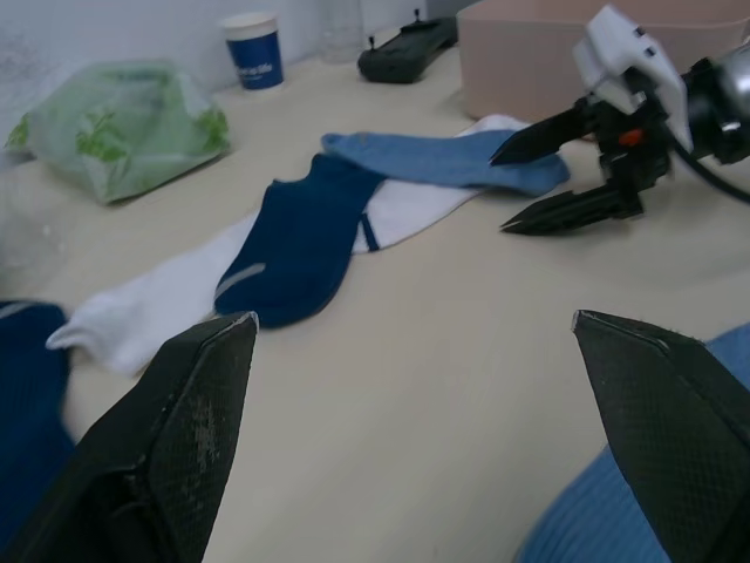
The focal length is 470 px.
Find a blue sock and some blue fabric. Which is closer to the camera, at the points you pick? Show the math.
Blue sock: at (290, 266), depth ≈ 30.4 cm
Blue fabric: at (457, 161), depth ≈ 39.0 cm
Comparison: 30.4 < 39.0
Closer: blue sock
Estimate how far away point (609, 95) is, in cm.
25.2
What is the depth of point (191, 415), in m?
0.067
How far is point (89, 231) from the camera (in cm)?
39.7
